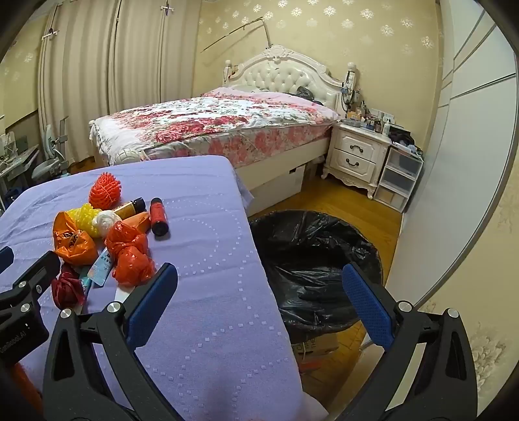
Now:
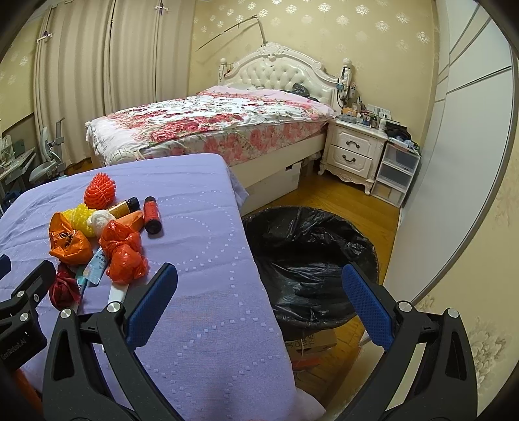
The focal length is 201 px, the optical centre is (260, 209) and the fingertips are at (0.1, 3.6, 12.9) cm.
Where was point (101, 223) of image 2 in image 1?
[107, 224]
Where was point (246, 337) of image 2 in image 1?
[254, 341]
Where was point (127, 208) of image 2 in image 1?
[133, 209]
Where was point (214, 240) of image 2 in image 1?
[222, 243]
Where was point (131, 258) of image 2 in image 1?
[138, 261]
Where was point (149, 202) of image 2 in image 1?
[156, 204]
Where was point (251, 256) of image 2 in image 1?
[259, 260]
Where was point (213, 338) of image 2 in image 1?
[221, 342]
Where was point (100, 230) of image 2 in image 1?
[106, 230]
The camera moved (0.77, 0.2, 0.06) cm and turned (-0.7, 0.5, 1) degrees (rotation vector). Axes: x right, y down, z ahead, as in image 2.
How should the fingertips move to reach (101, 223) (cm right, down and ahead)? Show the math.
Same point in image 1: (107, 224)
Lens distortion: too large to triangulate
Depth by eye ≈ 19.8 cm
Right of the camera ≈ -20.5 cm
Down from the camera ≈ 1.9 cm
From the fingertips = (right, down, depth) - fingertips = (-20.5, 1.9, 19.8) - (0.1, 3.6, 12.9) = (-20.6, -1.7, 6.9) cm
Would the fingertips close on that exact spot? no
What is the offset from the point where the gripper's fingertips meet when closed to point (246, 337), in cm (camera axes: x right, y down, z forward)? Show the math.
Same point in image 1: (254, 341)
Lens distortion: too large to triangulate
Depth by eye ≈ 14.7 cm
Right of the camera ≈ -1.2 cm
Down from the camera ≈ 11.2 cm
From the fingertips = (right, down, depth) - fingertips = (-1.2, 11.2, 14.7) - (0.1, 3.6, 12.9) = (-1.3, 7.6, 1.8) cm
Would the fingertips close on that exact spot? no
